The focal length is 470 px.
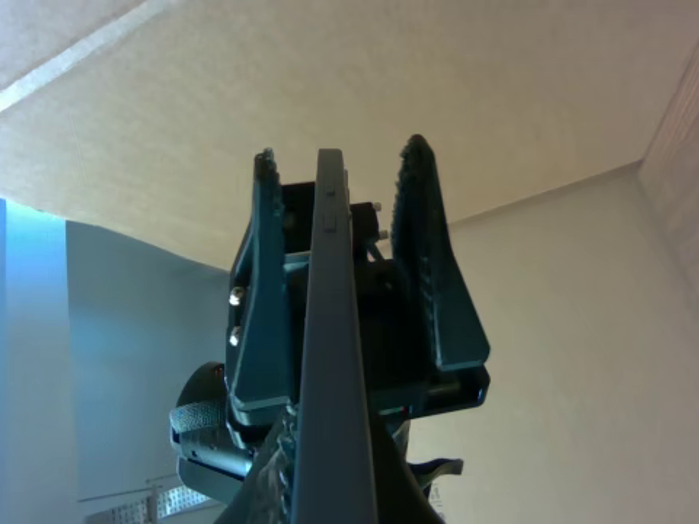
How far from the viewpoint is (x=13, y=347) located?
7.548ft

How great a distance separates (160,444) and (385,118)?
9.176 ft

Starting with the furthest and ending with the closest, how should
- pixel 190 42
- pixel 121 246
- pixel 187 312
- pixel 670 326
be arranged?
pixel 187 312 > pixel 121 246 > pixel 670 326 > pixel 190 42

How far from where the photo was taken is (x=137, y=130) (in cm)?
46.5

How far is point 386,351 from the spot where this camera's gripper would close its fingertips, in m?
0.083

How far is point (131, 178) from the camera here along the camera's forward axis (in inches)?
21.41

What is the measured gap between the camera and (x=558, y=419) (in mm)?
823

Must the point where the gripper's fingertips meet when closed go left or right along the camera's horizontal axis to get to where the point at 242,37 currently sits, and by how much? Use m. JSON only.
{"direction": "left", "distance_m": 0.087}

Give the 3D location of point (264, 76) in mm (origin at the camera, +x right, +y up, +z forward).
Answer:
(-79, 171, 434)

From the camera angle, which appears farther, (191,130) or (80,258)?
(80,258)

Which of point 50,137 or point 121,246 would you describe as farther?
point 121,246

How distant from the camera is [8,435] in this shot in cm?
213.7

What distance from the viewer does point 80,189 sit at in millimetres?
543

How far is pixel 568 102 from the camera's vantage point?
58.3cm

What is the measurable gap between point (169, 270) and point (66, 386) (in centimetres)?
106.0

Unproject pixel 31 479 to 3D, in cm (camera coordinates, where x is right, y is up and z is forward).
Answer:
(-146.7, -100.4, 215.0)

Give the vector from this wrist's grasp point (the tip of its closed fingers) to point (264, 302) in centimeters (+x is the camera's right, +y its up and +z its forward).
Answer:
(-2.5, 2.2, 5.0)

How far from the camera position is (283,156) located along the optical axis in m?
0.568

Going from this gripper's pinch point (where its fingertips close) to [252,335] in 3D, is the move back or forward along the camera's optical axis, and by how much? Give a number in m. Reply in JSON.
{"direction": "forward", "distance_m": 0.053}

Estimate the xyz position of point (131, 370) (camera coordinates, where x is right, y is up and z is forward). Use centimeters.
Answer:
(-129.5, -64.5, 279.4)

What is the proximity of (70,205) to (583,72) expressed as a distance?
616mm

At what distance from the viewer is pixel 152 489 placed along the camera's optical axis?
2645 mm

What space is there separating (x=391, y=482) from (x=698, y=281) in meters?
0.913

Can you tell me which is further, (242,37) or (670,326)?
(670,326)

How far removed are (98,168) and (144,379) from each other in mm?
2648

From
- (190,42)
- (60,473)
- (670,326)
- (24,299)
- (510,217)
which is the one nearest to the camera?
(190,42)

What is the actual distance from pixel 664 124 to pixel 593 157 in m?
0.107
